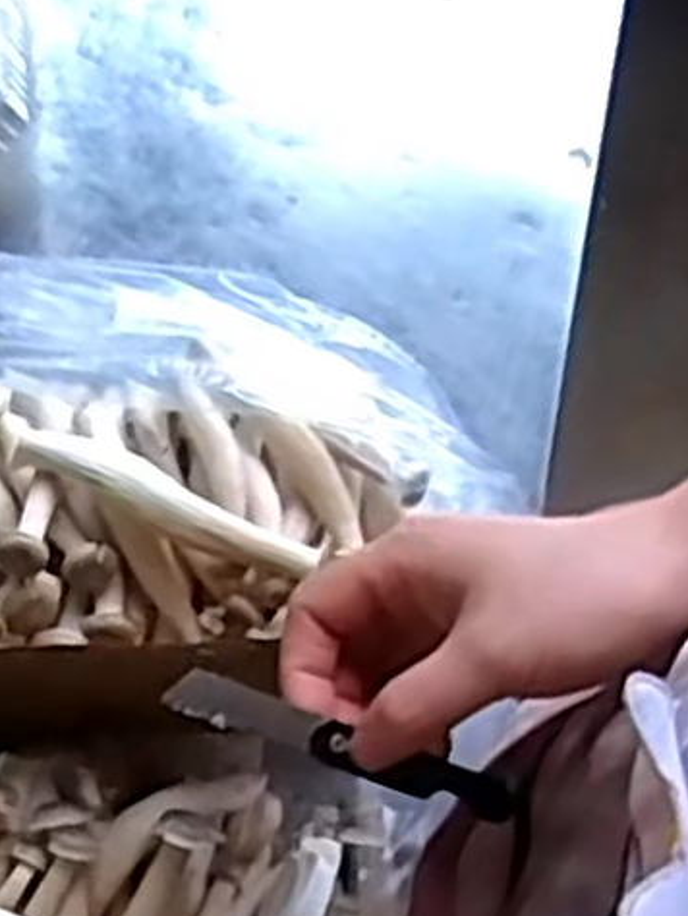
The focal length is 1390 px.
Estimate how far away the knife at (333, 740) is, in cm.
41.3
